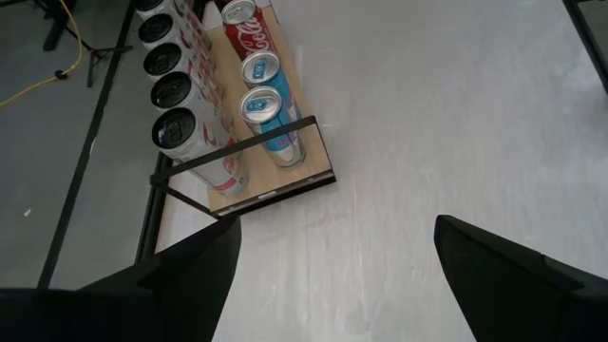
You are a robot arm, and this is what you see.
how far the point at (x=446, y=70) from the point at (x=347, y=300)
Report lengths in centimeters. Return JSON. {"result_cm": 41.5}
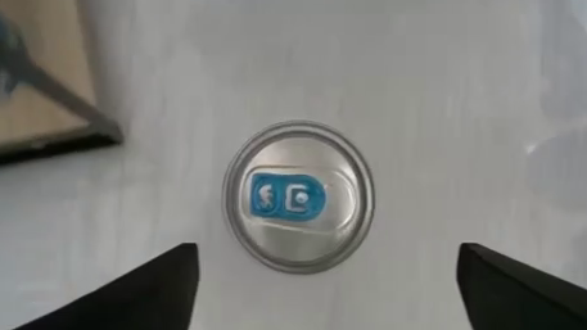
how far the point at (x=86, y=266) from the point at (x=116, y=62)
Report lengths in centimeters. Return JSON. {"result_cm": 12.9}
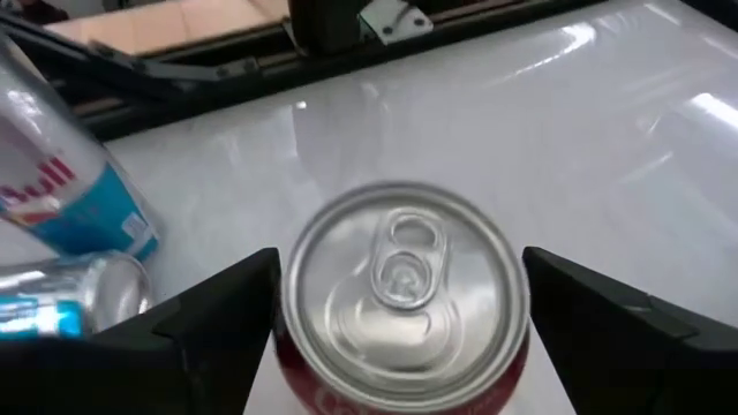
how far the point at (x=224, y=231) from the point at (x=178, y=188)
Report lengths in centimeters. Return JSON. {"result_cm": 5.2}
